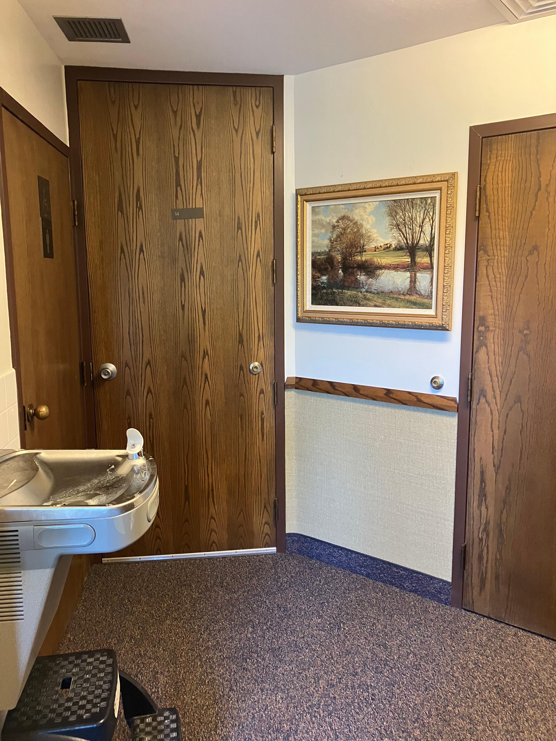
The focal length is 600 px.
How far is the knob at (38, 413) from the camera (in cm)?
212.8
